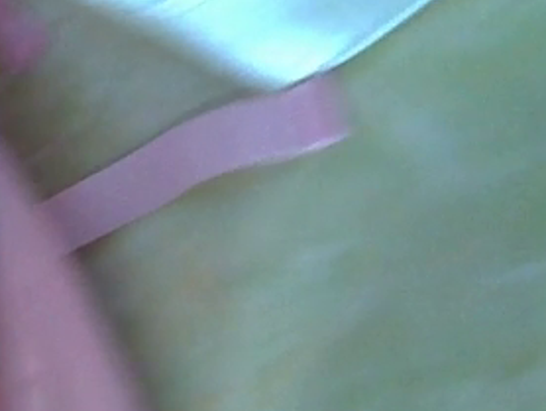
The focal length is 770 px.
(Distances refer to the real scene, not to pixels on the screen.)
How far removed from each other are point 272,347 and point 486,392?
0.07 m

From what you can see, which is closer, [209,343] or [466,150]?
[466,150]

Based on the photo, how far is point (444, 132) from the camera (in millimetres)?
263

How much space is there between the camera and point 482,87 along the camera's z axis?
0.26m

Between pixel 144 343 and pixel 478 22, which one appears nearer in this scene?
pixel 478 22

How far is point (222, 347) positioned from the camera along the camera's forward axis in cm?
29.0

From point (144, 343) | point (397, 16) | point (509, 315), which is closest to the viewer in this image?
point (509, 315)

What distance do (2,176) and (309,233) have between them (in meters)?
0.12

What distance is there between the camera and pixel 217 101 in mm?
314

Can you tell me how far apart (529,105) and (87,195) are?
0.613ft

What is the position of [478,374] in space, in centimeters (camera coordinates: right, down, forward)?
(6.1, 5.1, 24.3)

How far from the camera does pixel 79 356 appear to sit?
275mm

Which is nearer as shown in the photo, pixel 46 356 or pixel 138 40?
pixel 46 356

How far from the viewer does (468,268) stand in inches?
9.86

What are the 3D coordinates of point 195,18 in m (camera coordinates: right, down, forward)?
(-0.025, -0.060, 0.243)

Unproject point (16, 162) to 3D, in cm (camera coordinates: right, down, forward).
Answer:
(-12.9, -2.2, 37.1)

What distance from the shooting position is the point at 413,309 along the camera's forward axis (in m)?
0.26

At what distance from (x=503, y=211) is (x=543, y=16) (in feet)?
0.21

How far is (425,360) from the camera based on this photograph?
9.91 inches

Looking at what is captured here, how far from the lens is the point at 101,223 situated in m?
0.33

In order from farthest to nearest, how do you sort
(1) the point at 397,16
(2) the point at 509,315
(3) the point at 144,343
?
(3) the point at 144,343, (1) the point at 397,16, (2) the point at 509,315

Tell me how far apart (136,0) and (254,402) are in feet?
0.48

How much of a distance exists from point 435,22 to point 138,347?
0.17 meters
